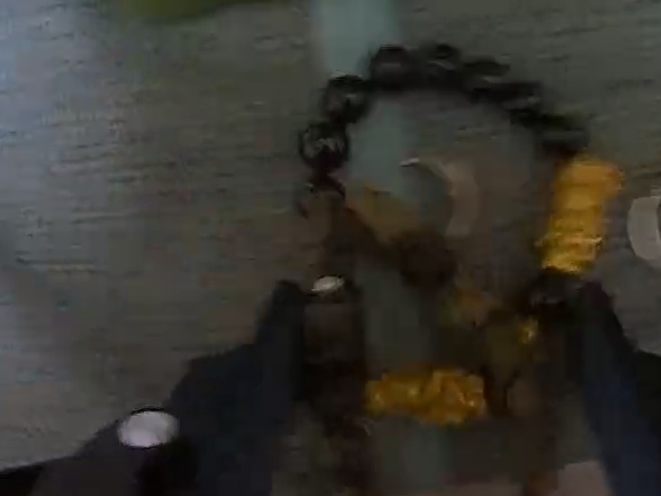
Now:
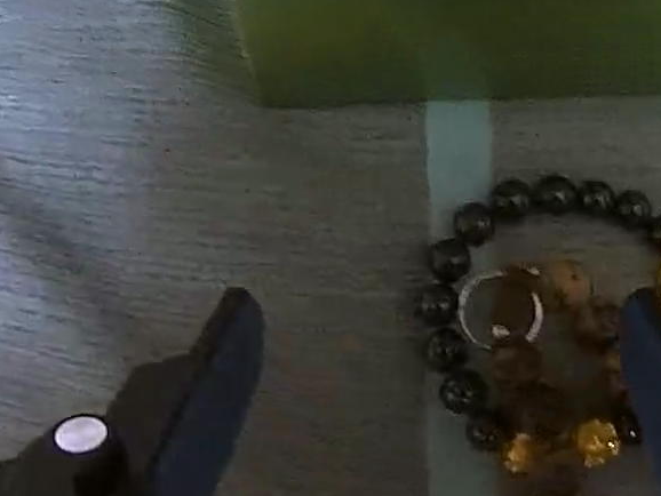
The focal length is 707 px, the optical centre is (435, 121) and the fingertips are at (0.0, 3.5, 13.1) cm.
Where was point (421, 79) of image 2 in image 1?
out of view
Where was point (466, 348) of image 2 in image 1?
[379, 262]
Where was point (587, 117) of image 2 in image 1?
out of view
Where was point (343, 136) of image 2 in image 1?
[226, 43]
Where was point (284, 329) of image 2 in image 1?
[174, 264]
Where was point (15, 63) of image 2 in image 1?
out of view
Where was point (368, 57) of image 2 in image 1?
out of view
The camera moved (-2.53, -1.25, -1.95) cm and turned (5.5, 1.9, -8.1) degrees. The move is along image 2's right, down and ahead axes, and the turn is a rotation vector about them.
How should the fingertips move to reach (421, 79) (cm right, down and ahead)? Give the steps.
In image 1: out of view, so can't triangulate
Depth ≈ 15.6 cm
Right of the camera = (x - centre x) * depth / focal length = (421 - 435) * 15.6 / 707 = -0.3 cm
Down from the camera = (y - centre y) * depth / focal length = (79 - 121) * 15.6 / 707 = -0.9 cm
From the fingertips = (right, down, depth) - fingertips = (-0.3, -0.9, 15.6) - (0.0, 3.5, 13.1) = (-0.3, -4.4, 2.5) cm
If I closed now, would that point be between the fingertips? no
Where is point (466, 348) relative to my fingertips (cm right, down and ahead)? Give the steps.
In image 1: (379, 262)
Lens distortion: small
Corrected for the turn = (379, 262) rotated by (-5.5, -1.9, 8.1) degrees = (329, 323)
Shift in x = 329 - 466 = -137 px
Pixels from centre = 329 - 435 = -106 px
Depth = (focal length * move right - pixels from centre * move ahead) / shift = (707 * (-2.53) - (-106) * (-1.95)) / (-137) = (-1788.71 - 206.7) / (-137) = -1995.41 / (-137) = 14.6 cm
Right of the camera ≈ 0.7 cm
Down from the camera ≈ 4.9 cm
From the fingertips = (right, down, depth) - fingertips = (0.7, 4.9, 14.6) - (0.0, 3.5, 13.1) = (0.7, 1.4, 1.5) cm
If I closed now, would that point be between the fingertips? maybe
